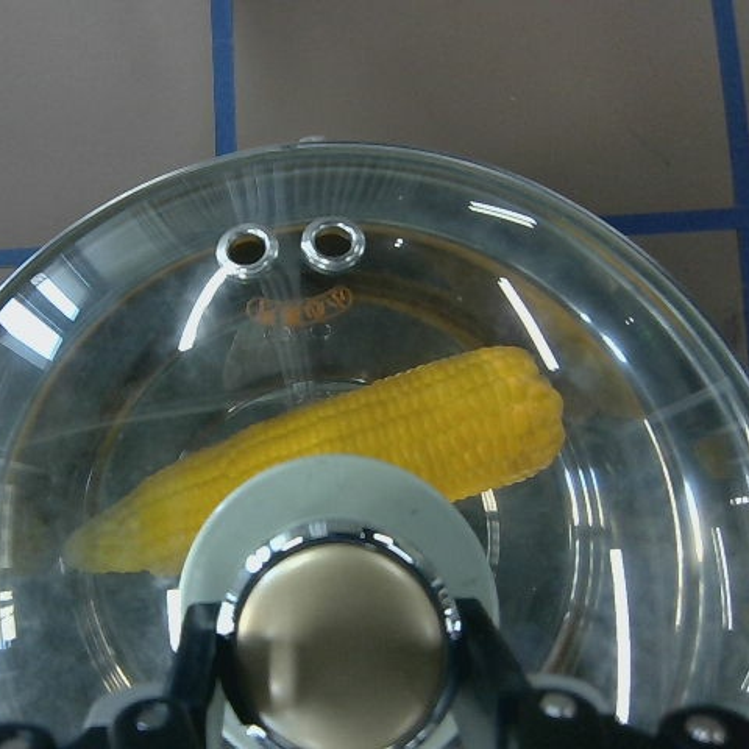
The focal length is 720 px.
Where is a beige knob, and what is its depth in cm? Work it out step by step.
Position in the image: (342, 646)
Endpoints: (236, 646), (445, 646)
Size in pixels = 445 − 236 = 209 px
Real size ≈ 4.0 cm
Distance = focal length × real size ÷ size in pixels = 720 × 4.0 ÷ 209 = 13.8 cm
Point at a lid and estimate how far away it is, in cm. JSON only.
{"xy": [255, 284], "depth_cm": 24.6}
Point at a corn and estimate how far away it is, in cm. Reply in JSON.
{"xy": [470, 422], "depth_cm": 23.2}
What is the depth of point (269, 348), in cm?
26.3
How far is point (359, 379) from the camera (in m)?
0.27
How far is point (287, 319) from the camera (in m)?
0.26
